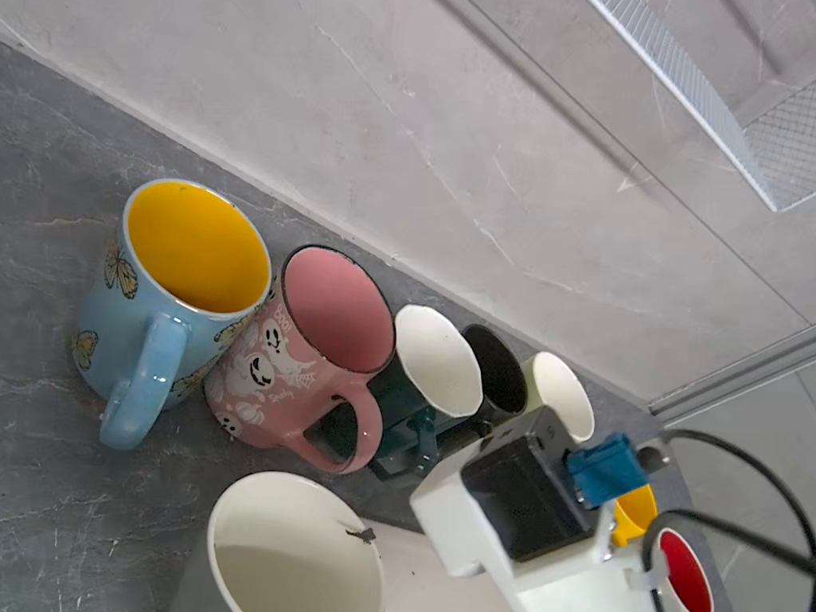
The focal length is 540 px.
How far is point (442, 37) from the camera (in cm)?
45.4
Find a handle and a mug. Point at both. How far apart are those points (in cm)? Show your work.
Handle: at (138, 395), depth ≈ 25.3 cm
Mug: at (165, 313), depth ≈ 26.4 cm
Difference in the image plane ≈ 3.9 cm
Depth difference = 26.4 − 25.3 = 1.1 cm
Total distance = √(difference in the image plane² + depth difference²) = √(3.9² + 1.1²) = 4.1 cm
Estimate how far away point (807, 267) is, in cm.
67.1
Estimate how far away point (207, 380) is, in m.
0.373
